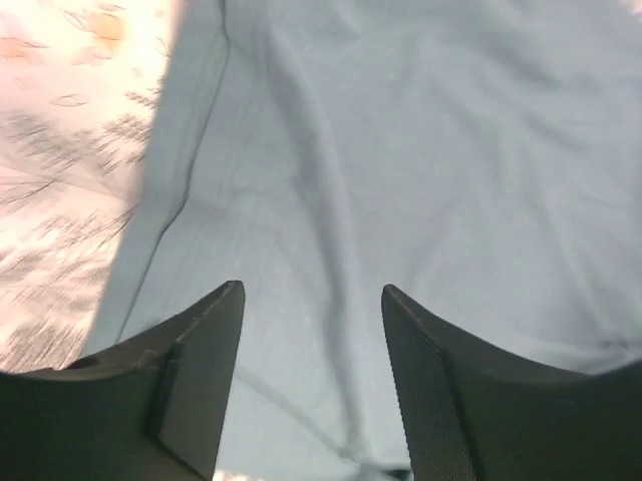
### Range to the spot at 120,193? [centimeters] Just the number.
21.6

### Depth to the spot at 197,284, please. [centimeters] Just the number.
24.6

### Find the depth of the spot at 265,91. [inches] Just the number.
9.2

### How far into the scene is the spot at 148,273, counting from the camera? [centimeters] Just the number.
23.2

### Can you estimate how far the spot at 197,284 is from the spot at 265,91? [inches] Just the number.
4.9

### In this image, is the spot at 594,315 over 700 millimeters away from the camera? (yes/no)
no

